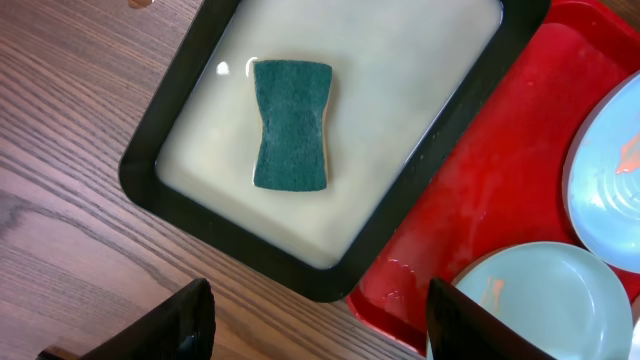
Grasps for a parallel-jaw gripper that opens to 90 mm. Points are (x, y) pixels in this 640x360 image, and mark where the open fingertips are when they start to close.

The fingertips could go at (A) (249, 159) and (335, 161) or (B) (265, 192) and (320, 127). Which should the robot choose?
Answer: A

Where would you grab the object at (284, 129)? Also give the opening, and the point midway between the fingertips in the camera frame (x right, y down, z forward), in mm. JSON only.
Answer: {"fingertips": [[249, 125], [338, 128]], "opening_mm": 67, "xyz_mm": [-20, -41, 246]}

